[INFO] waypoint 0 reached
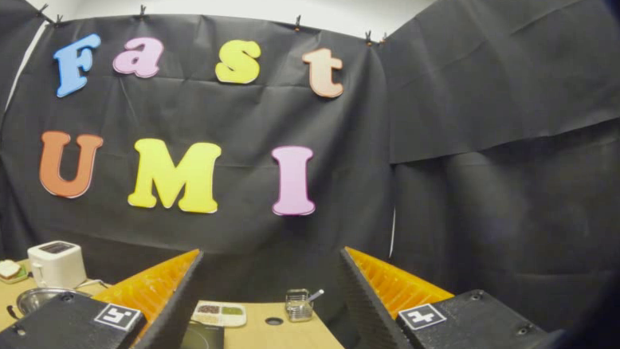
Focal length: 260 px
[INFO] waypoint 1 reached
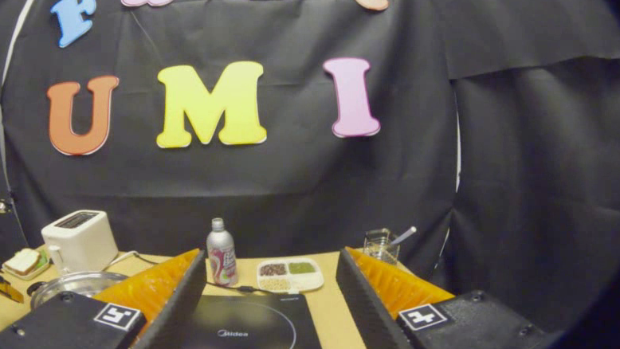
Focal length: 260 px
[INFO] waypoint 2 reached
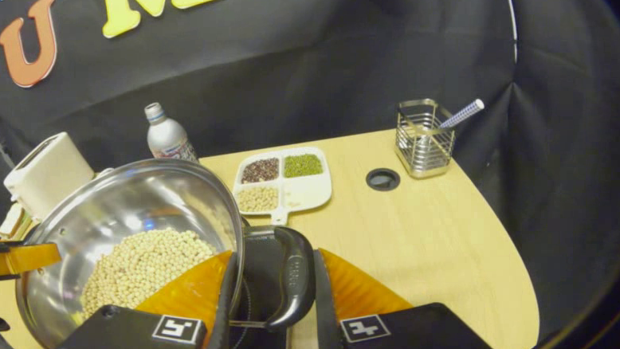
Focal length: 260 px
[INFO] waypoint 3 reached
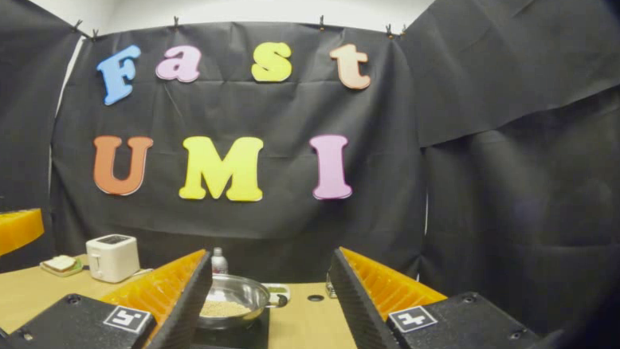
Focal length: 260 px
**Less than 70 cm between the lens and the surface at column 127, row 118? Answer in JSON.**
{"value": false}

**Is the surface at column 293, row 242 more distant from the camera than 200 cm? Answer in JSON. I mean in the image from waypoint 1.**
{"value": false}

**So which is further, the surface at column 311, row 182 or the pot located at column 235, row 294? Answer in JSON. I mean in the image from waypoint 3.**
{"value": "surface at column 311, row 182"}

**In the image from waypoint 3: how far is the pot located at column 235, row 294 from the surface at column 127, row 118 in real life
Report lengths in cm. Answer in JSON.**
{"value_cm": 99.6}

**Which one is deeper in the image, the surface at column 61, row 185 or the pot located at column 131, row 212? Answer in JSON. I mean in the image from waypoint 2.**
{"value": "surface at column 61, row 185"}

